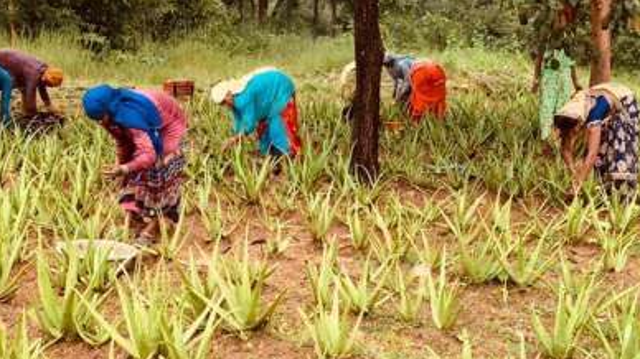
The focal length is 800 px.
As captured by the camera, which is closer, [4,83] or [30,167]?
[30,167]

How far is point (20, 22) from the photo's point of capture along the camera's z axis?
14676 mm

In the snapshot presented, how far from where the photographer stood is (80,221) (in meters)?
4.60

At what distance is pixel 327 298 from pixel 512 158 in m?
3.26

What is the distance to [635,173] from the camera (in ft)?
18.9

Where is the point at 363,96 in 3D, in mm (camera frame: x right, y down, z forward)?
(332, -639, 6119)

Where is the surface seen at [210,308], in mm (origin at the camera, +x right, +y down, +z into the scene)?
(-476, 559, 3472)

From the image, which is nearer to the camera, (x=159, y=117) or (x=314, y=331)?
(x=314, y=331)

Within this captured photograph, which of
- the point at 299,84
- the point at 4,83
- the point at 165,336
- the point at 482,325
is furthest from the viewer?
the point at 299,84

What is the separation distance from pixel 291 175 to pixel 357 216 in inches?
40.7

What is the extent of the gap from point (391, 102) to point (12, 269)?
6.86 meters

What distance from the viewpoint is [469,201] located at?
588 cm

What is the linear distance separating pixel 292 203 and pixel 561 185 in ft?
6.75

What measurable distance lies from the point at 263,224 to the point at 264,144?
1.39m

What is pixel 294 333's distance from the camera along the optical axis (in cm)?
372

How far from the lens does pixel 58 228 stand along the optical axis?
15.6 ft

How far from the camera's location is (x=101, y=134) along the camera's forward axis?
271 inches

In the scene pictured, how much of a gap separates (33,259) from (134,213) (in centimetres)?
75

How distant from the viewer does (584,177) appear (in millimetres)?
5660

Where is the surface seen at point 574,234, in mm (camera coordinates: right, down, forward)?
(1597, 345, 5081)

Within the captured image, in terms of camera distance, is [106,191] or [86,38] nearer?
[106,191]

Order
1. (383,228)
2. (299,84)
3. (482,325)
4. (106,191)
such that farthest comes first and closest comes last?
(299,84) → (106,191) → (383,228) → (482,325)

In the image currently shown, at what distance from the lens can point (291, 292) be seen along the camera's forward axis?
426 centimetres
